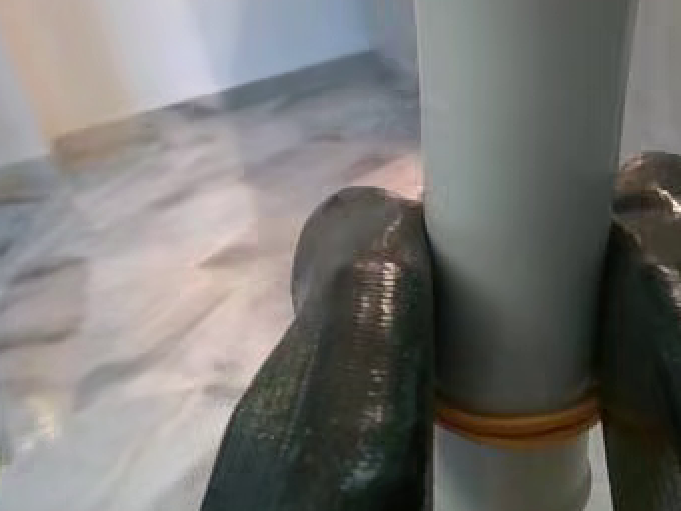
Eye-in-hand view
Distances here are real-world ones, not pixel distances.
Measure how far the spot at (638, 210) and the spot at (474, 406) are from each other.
2.8 cm
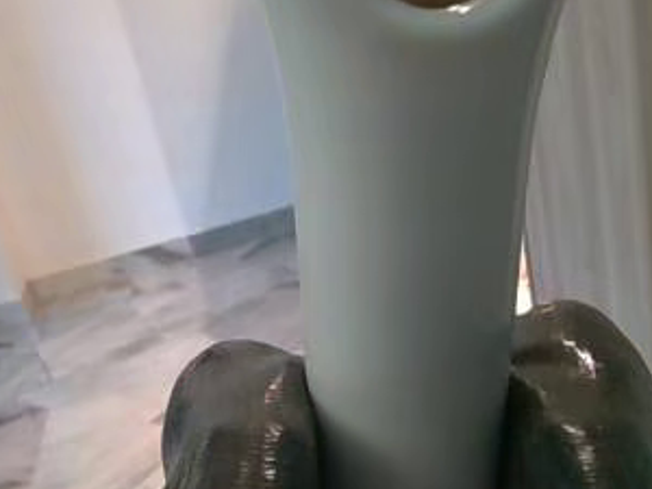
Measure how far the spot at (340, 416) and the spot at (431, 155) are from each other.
2.5 cm
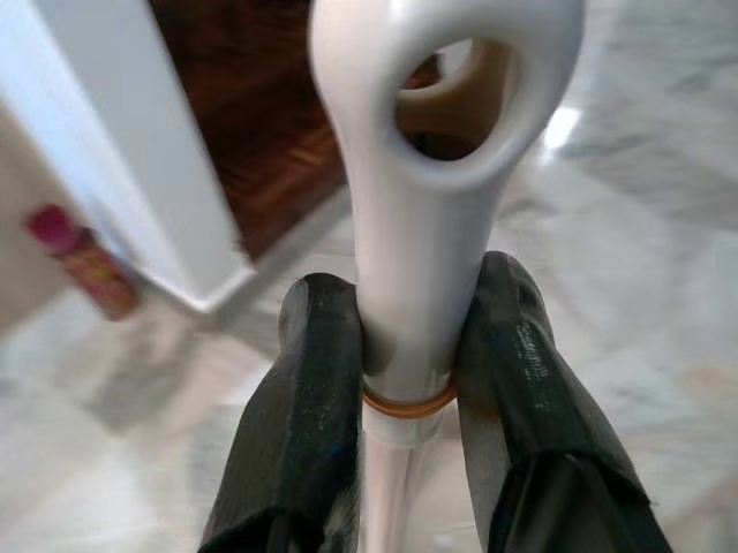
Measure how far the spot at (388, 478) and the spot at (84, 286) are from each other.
109.4 cm
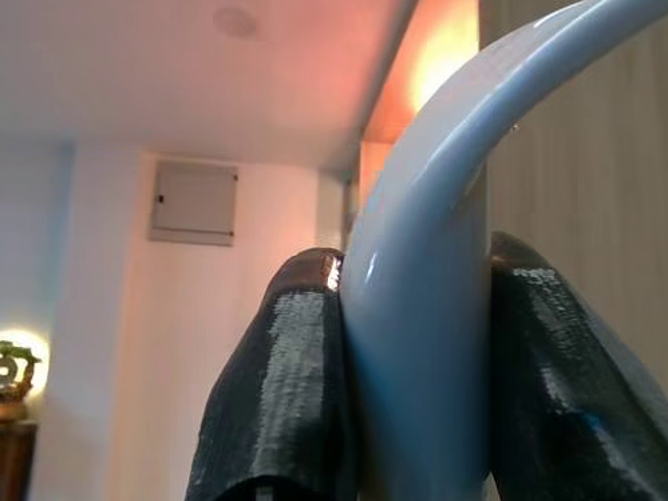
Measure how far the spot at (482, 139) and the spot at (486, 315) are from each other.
2.2 cm
